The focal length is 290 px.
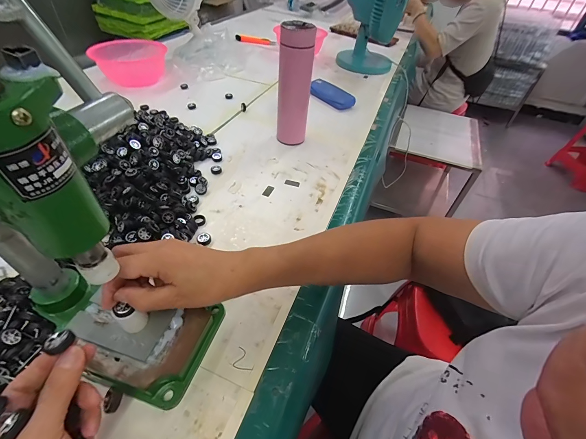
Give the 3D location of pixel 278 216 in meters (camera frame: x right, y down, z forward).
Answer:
(-0.024, -0.004, 0.477)

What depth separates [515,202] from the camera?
69.09 inches

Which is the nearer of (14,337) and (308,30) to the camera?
(14,337)

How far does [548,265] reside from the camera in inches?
8.47

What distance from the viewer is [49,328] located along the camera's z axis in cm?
30.9

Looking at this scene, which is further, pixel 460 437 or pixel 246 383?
pixel 246 383

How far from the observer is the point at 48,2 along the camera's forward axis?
5.557 ft

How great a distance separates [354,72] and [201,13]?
1.819 m

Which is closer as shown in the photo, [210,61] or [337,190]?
[337,190]

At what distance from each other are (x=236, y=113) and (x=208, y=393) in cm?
61.7

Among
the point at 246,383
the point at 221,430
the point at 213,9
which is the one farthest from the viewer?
the point at 213,9

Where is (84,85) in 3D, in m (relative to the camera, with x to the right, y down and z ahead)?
(-0.153, -0.098, 0.210)

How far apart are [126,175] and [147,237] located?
123 mm

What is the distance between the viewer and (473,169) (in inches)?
47.04

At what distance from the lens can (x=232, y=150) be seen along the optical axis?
596 mm

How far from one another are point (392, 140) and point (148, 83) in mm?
918

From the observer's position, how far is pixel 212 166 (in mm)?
550

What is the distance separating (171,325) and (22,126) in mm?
231

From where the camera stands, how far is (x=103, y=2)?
1.803 m

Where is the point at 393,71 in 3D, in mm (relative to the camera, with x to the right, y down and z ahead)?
(352, -517, 1002)

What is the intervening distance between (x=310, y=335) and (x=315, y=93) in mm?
676

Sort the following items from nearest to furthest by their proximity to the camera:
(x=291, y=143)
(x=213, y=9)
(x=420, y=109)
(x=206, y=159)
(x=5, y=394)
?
(x=5, y=394)
(x=206, y=159)
(x=291, y=143)
(x=420, y=109)
(x=213, y=9)

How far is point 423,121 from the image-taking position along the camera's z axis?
4.701 feet
